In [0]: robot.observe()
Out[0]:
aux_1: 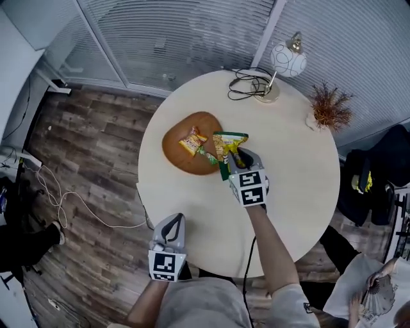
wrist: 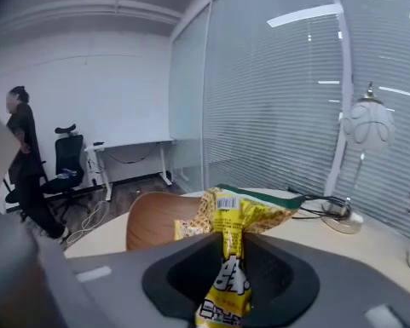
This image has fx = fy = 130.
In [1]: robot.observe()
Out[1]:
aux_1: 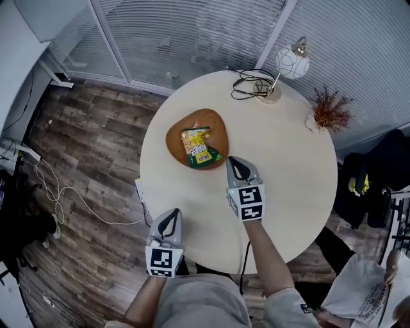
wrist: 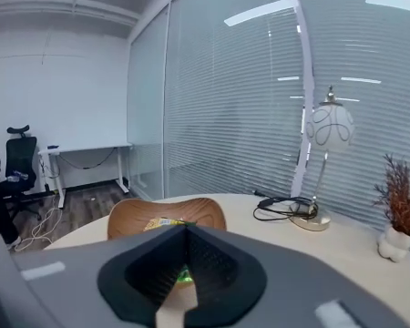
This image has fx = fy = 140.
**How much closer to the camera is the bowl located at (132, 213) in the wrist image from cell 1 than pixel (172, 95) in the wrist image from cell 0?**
152.2 centimetres

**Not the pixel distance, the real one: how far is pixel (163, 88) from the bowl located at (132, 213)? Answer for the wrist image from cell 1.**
117.9 centimetres

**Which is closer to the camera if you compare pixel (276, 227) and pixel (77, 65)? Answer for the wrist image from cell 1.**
Pixel (276, 227)

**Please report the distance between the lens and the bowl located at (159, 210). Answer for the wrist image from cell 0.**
29.6 centimetres

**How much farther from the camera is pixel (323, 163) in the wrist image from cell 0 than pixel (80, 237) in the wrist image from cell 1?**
17.8 centimetres

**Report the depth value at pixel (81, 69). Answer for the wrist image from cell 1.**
125.7 centimetres

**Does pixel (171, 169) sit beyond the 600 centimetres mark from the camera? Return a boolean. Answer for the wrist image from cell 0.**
False

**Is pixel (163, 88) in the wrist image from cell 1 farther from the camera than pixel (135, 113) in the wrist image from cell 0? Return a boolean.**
False

